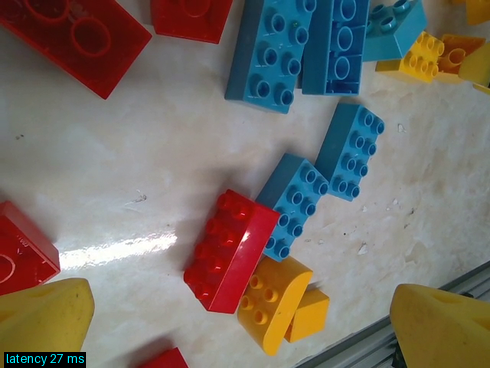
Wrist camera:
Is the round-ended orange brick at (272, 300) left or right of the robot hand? right
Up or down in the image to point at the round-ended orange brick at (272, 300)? down
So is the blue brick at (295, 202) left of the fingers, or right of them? right
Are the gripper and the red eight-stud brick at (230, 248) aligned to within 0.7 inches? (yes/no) no
